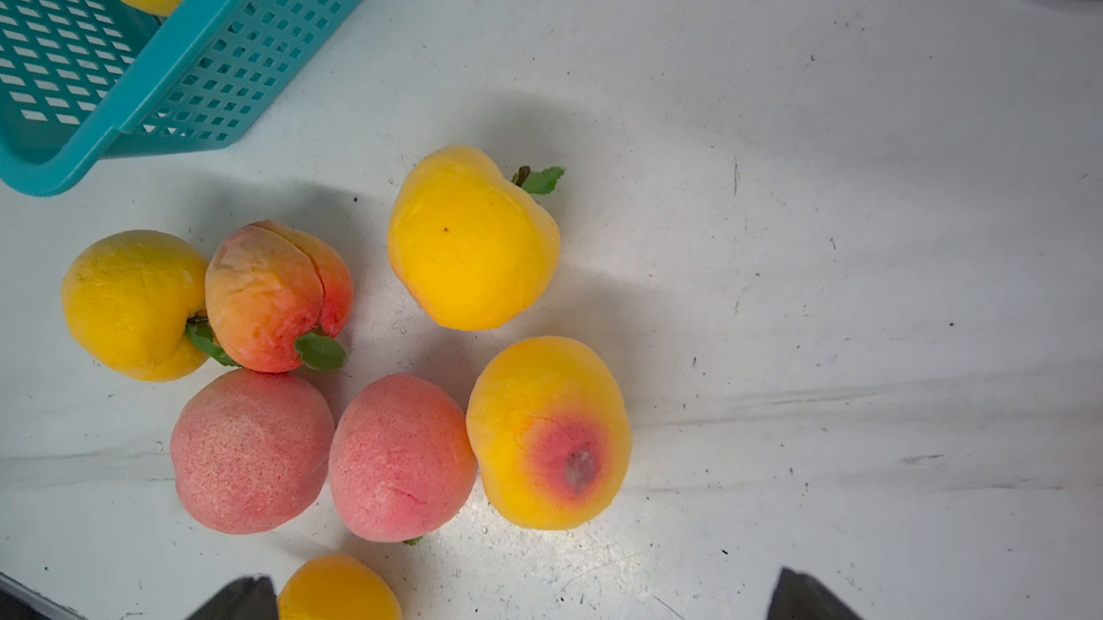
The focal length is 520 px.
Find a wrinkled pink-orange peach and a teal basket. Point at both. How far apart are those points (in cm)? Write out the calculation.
Wrinkled pink-orange peach: at (276, 274), depth ≈ 24.7 cm
Teal basket: at (74, 80), depth ≈ 27.5 cm
Offset in the image plane ≈ 15.4 cm
Depth offset = 27.5 - 24.7 = 2.8 cm
Distance = √(offset in the image plane² + depth offset²) = √(15.4² + 2.8²) = 15.7 cm
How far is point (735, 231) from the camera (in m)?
0.25
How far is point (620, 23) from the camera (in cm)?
26.0
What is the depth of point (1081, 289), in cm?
22.0
